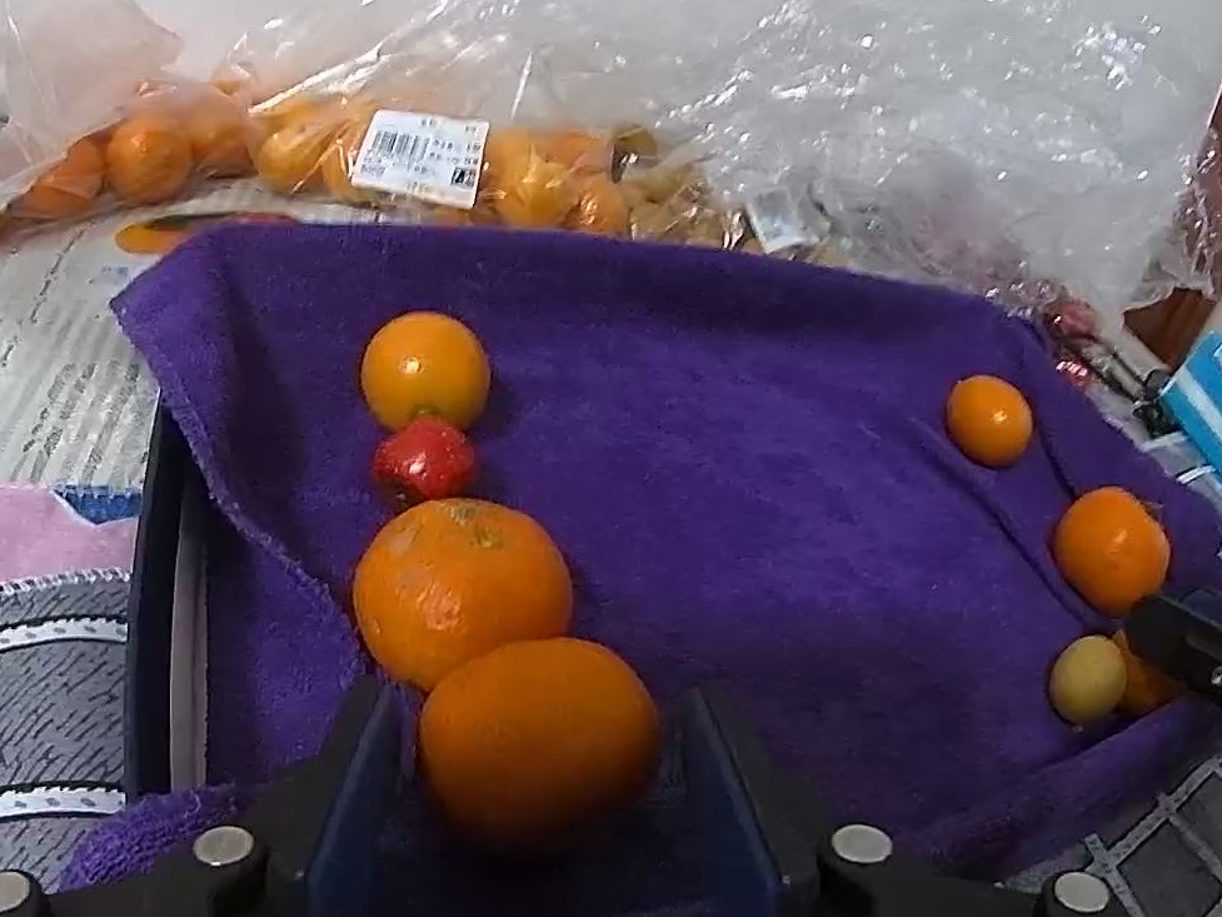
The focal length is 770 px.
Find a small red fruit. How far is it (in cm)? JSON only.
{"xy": [427, 461], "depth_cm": 17.2}
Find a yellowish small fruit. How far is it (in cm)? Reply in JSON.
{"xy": [1090, 679], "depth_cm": 16.9}
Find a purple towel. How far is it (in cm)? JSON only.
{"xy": [743, 410], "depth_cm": 24.8}
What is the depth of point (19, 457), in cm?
17.4
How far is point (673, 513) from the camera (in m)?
0.206
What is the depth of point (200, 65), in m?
0.329
